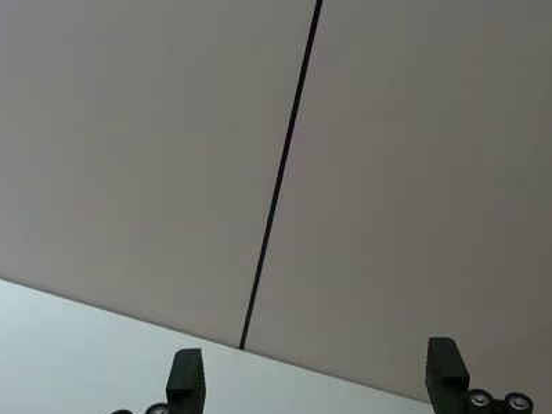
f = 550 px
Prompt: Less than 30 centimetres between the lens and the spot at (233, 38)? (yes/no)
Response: No.

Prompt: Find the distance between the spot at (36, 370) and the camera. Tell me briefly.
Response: Approximately 43.8 centimetres.

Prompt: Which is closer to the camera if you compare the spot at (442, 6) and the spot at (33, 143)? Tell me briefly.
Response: It's the spot at (442, 6).

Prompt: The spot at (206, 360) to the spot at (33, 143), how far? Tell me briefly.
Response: 23.4 centimetres

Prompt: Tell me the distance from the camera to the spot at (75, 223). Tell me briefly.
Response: About 48.0 centimetres.

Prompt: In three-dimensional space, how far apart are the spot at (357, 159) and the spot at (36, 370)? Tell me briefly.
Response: It comes to 30.0 centimetres.

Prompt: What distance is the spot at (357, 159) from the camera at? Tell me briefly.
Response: About 40.1 centimetres from the camera.

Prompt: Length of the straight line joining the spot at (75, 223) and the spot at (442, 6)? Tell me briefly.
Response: ~34.3 centimetres

